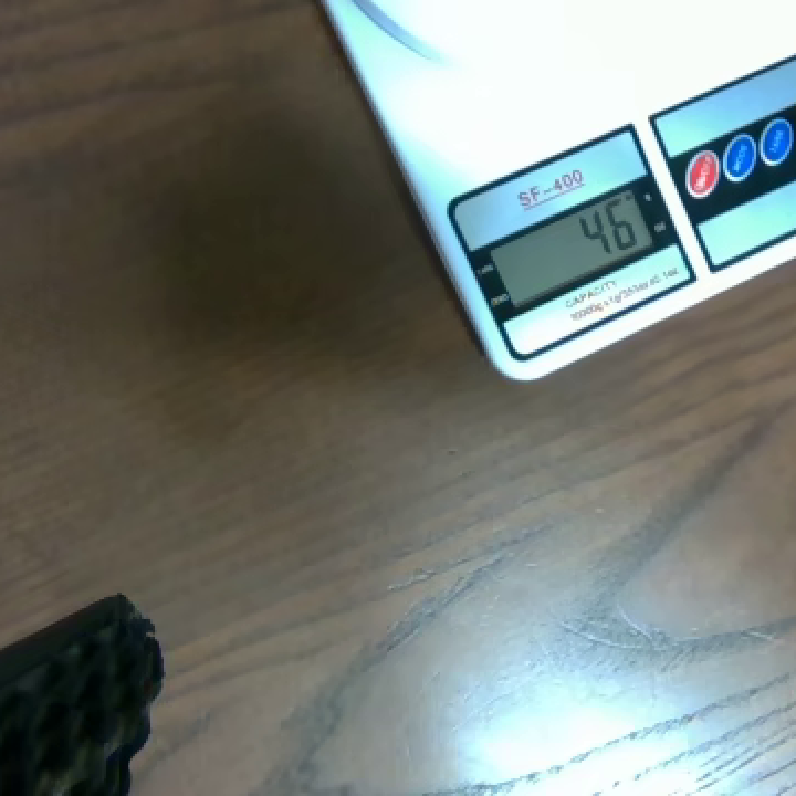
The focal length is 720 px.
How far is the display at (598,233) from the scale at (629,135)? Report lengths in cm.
About 3.3 centimetres, straight-line.
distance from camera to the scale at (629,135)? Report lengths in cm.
Depth: 23.2 centimetres.
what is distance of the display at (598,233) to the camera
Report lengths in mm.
231 millimetres, roughly.
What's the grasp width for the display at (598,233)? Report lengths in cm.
2.0 centimetres wide.
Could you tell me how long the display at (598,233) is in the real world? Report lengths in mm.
I'd guess 50 millimetres.
